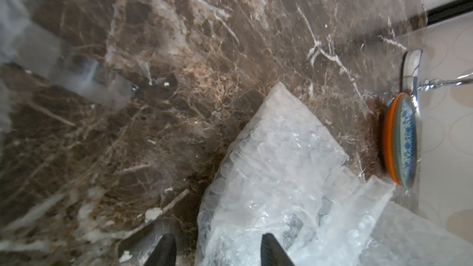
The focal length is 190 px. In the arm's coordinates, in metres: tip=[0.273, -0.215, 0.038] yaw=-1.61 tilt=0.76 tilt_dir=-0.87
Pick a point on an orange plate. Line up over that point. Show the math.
Orange plate: pixel (390, 115)
Going straight down, the gripper lands at: (195, 227)
Gap right in the picture: about 0.333 m
Gap up in the picture: about 0.085 m
Picture right, in the arm's axes = (cos(yaw), sin(yaw)) = (cos(-1.61), sin(-1.61)) = (-0.039, -0.999)
Picture up, in the arm's axes = (-sin(yaw), cos(yaw)) = (0.999, -0.039)
Move = gap right * picture right + gap up * picture up = 0.333 * (-0.039, -0.999) + 0.085 * (0.999, -0.039) = (0.072, -0.336) m
New position = tip + move = (0.273, -0.215) + (0.072, -0.336) = (0.345, -0.551) m
Distance to move = sqrt(0.072^2 + (-0.336)^2) = 0.344 m
Lined up already (within 0.02 m)? 0.344 >= 0.02, so no
